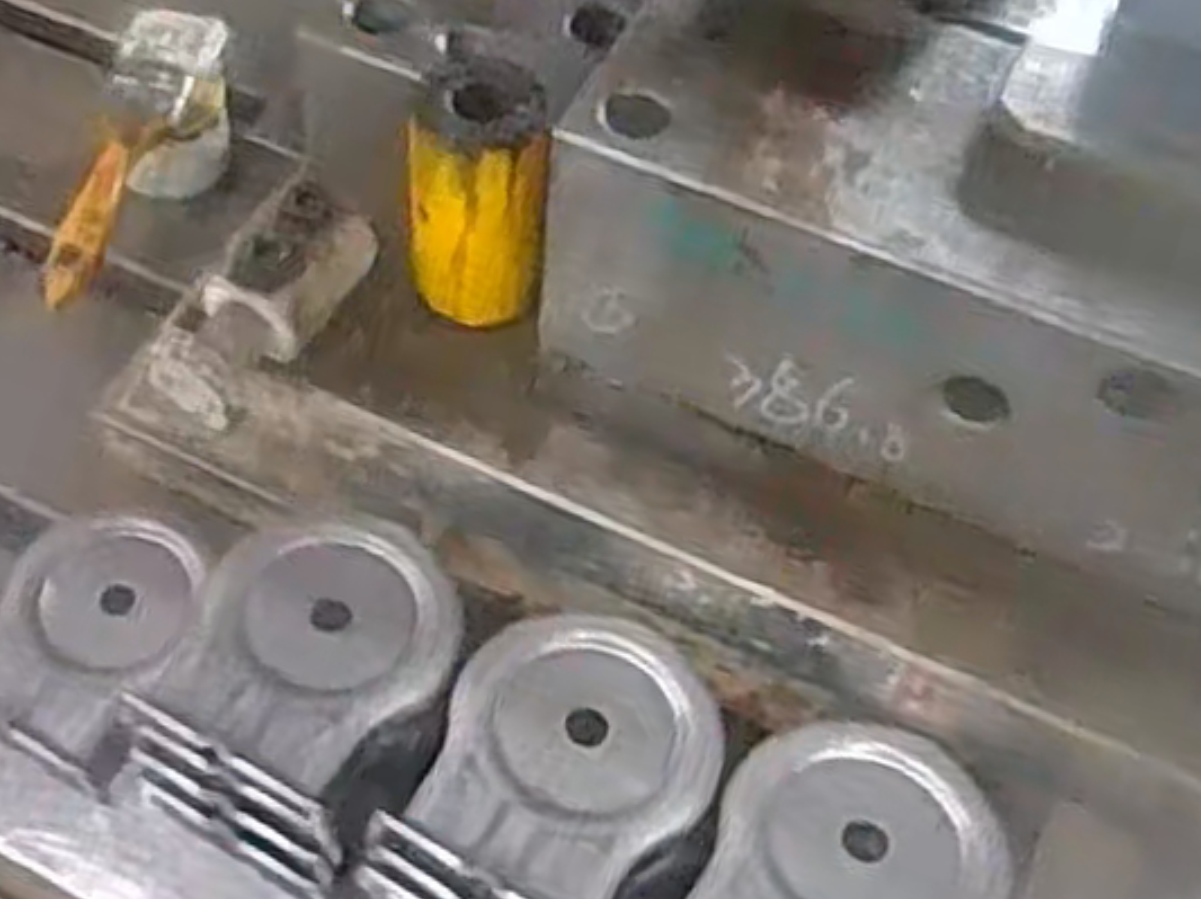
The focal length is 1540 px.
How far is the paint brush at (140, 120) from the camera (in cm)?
80.9
